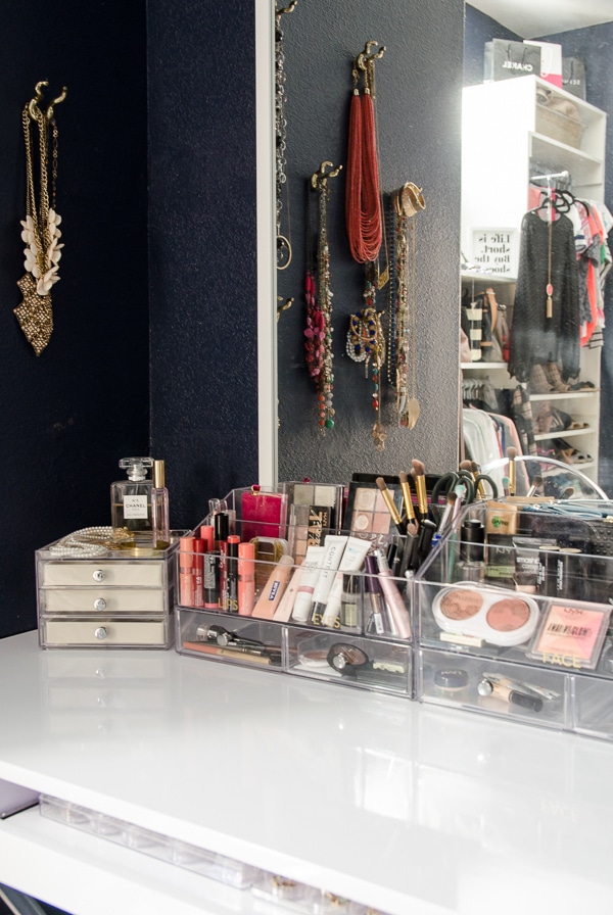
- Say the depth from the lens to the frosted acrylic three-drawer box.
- 188cm
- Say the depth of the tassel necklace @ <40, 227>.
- 197cm
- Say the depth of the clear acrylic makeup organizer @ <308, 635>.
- 178cm
